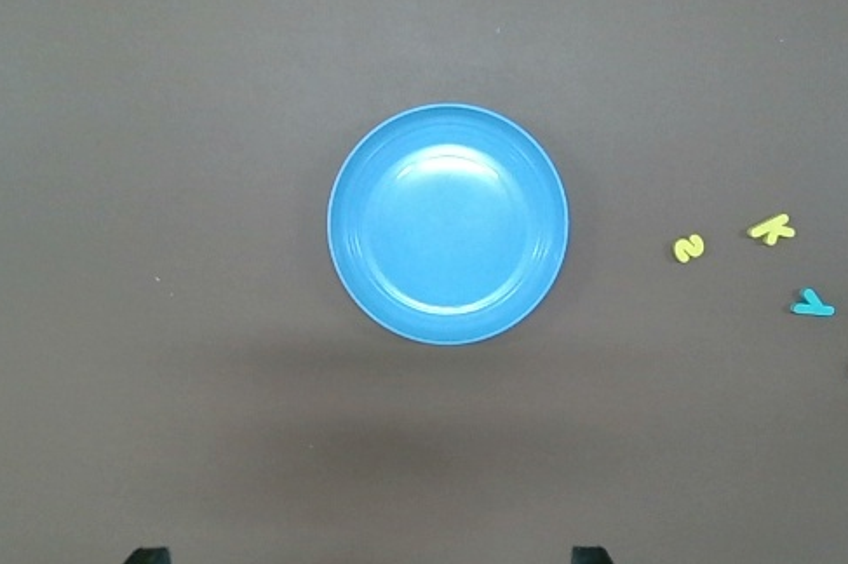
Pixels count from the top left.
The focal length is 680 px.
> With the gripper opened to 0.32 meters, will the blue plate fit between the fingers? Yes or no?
yes
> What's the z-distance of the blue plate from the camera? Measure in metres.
It's 0.569 meters away.
